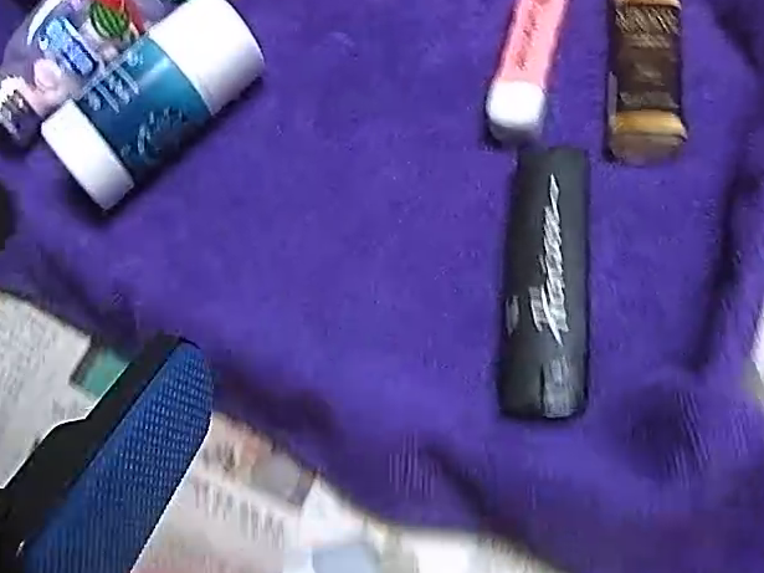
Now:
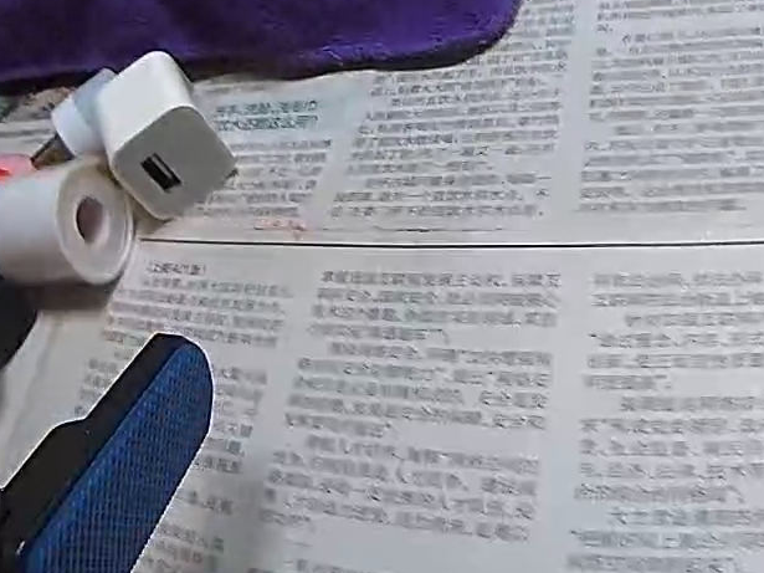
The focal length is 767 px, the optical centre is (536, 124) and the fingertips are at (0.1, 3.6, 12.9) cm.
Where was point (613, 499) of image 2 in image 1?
out of view
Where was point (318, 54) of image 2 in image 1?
out of view
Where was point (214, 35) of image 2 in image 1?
[510, 528]
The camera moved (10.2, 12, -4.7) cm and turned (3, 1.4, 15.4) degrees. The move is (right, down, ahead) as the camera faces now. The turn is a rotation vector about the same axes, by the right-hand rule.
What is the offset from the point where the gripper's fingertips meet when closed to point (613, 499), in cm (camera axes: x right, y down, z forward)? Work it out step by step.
Match in image 1: out of view, so can't triangulate
Depth by eye: about 11.2 cm
Right of the camera: about 1.2 cm
Down from the camera: about 6.0 cm
Offset = (right, down, depth) - fingertips = (1.2, 6.0, 11.2) - (0.1, 3.6, 12.9) = (1.1, 2.4, -1.7) cm
Would the fingertips close on that exact spot? no
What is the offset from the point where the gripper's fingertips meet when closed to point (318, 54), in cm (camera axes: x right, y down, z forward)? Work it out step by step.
Match in image 1: out of view, so can't triangulate
Depth by eye: about 19.0 cm
Right of the camera: about -5.6 cm
Down from the camera: about -1.8 cm
Offset = (right, down, depth) - fingertips = (-5.6, -1.8, 19.0) - (0.1, 3.6, 12.9) = (-5.7, -5.4, 6.1) cm
Would the fingertips close on that exact spot? no
